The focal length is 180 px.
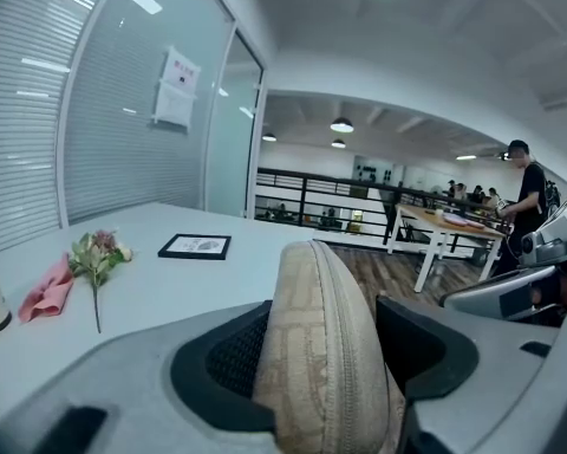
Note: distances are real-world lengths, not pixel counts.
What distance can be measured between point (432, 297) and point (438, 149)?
3783mm

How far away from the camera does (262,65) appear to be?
182.2 centimetres

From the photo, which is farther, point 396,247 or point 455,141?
point 455,141

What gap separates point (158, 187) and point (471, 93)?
3.96 m

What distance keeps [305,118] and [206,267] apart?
4264 mm

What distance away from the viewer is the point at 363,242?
2.50m

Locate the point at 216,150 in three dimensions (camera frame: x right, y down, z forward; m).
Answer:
(-0.650, -0.703, 1.603)

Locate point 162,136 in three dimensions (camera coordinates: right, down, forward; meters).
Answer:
(-0.788, -0.544, 0.985)

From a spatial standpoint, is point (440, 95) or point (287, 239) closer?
point (287, 239)

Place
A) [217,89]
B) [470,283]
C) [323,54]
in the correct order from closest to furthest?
1. [217,89]
2. [470,283]
3. [323,54]

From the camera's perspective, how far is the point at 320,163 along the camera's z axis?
403.7 centimetres

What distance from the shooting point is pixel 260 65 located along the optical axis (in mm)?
1818

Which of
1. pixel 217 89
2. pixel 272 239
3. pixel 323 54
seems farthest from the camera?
pixel 323 54

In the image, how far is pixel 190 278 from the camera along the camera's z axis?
0.43 meters

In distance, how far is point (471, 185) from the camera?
2.97 meters

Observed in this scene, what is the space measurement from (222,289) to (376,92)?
8.879ft

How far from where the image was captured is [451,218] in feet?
4.27

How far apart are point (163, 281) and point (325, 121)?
4296mm

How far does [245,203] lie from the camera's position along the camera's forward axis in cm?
247.6

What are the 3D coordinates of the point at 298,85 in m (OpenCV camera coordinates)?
(0.124, -1.914, 2.022)

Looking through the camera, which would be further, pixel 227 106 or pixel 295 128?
pixel 295 128

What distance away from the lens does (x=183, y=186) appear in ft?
4.29

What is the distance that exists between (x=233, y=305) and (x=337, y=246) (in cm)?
227.1
